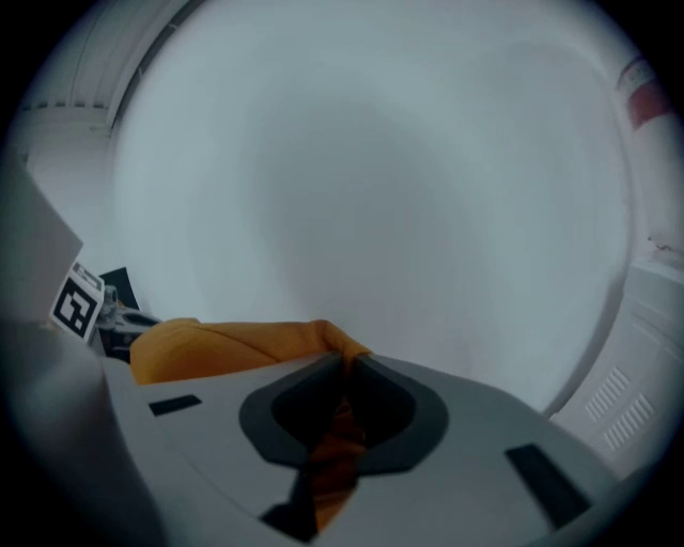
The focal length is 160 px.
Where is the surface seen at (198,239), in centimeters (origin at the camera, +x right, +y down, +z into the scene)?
(-29.9, -6.9, 26.3)

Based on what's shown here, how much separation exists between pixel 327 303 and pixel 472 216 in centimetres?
20.6

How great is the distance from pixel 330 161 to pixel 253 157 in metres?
0.12

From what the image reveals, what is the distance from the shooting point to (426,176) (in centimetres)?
14.6

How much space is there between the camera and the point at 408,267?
0.578 feet

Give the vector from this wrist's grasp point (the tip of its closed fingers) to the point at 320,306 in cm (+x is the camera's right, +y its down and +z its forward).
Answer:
(-2.5, -0.8, 11.4)

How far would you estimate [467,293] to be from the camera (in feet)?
0.54

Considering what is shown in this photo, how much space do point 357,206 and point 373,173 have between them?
0.135 ft

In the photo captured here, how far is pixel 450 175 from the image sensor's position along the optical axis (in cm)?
13.8

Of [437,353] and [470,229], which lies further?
[437,353]

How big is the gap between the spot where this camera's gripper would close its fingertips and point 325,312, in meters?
0.12

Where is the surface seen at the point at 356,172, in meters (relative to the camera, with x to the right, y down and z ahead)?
(0.015, -0.113, 0.164)

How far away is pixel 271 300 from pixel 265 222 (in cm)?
12.0

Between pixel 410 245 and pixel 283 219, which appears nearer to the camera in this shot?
pixel 410 245

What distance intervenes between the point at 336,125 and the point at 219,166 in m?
0.21

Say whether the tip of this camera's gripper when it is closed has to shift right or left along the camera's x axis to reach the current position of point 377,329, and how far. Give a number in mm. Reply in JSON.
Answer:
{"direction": "right", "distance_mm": 53}

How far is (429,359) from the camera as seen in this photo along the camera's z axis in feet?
0.65

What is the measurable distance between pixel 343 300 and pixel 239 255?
0.18 meters

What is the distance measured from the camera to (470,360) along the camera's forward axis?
0.596 ft

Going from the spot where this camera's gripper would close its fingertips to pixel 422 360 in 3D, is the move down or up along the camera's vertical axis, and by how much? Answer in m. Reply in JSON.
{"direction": "down", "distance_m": 0.071}

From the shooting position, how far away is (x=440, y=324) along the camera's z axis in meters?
0.18

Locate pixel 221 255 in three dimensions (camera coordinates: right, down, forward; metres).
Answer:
(-0.220, -0.032, 0.252)

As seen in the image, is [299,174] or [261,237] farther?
[261,237]

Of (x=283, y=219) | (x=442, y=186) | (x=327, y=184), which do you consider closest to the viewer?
(x=442, y=186)

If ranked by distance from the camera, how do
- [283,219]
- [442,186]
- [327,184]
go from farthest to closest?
[283,219] → [327,184] → [442,186]

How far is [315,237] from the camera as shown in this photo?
197 mm

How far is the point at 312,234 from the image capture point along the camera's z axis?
0.644 feet
